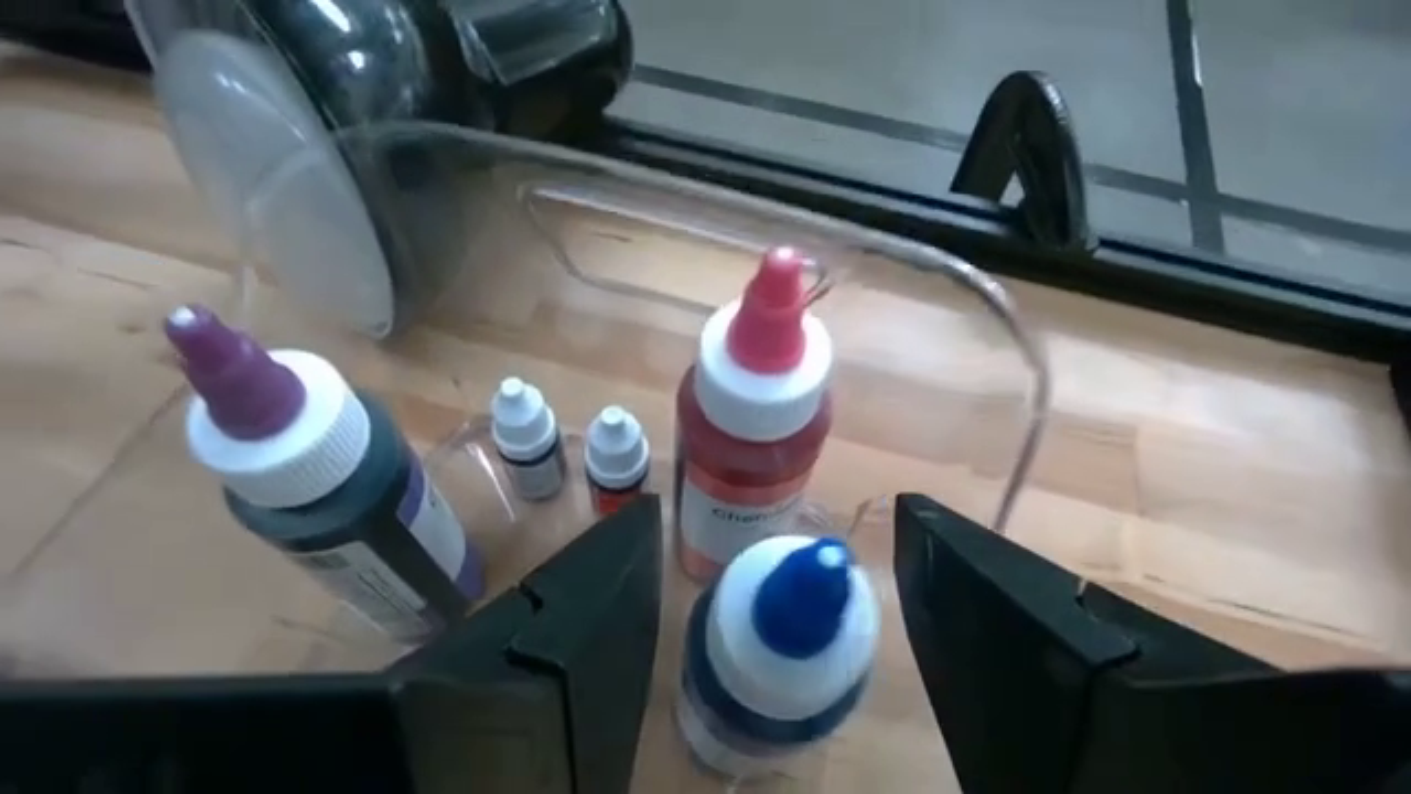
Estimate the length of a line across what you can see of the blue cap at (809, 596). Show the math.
Real size ≈ 1.3 cm
Endpoints: (762, 582), (846, 608)
Size in the image = sqrt((846 - 762)^2 + (608 - 582)^2) = 88 px
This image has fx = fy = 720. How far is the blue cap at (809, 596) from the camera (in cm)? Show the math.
Depth = focal length * real size / size in the image = 720 * 1.3 / 88 = 10.6 cm
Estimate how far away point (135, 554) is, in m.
0.217
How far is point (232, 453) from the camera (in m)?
0.126
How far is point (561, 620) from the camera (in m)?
0.067
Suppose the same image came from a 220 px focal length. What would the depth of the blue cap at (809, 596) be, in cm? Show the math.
Depth = focal length * real size / size in the image = 220 * 1.3 / 88 = 3.2 cm
